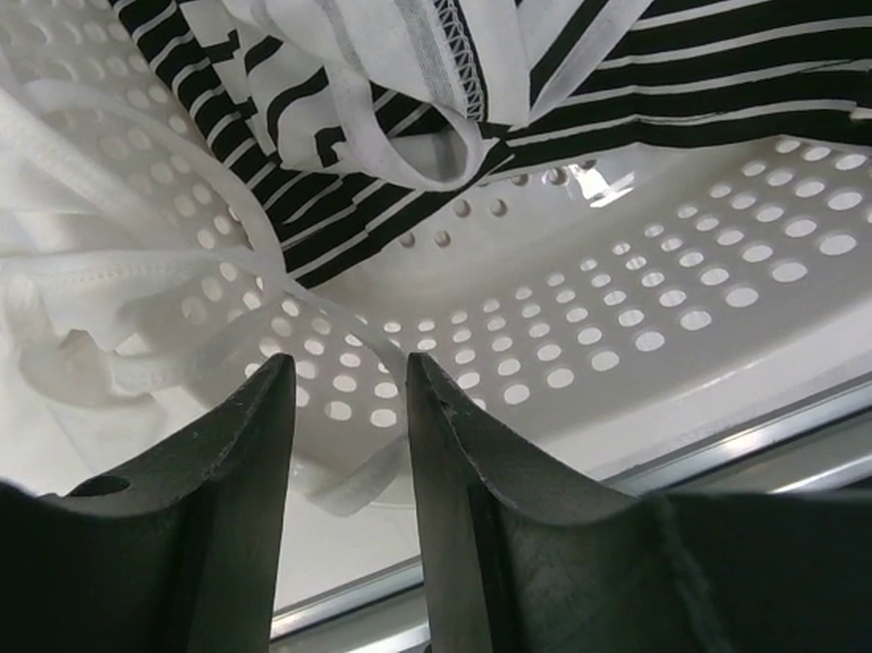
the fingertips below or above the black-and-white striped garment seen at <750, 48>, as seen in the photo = below
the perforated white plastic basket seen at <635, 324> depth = 156 mm
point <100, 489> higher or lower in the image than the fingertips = lower
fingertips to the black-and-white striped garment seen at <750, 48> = 133 mm
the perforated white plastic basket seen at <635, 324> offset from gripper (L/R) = right by 72 mm
